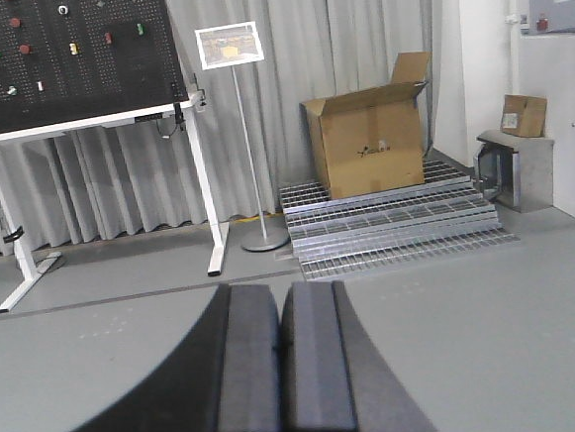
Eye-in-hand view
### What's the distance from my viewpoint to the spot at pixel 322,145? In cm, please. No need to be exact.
249 cm.

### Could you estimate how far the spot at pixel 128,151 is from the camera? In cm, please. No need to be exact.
288 cm.

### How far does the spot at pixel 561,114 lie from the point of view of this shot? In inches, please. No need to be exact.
92 in.

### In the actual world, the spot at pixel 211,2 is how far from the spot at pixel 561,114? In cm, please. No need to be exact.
189 cm.

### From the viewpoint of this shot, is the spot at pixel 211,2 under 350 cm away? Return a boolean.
True

